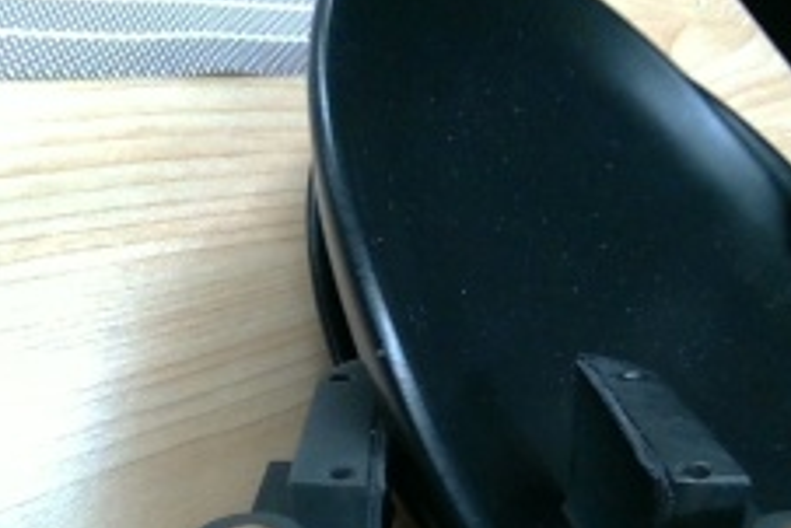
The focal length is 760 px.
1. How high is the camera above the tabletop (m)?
0.136 meters
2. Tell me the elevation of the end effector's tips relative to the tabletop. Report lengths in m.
0.053 meters
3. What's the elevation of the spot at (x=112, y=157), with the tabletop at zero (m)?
0.000 meters
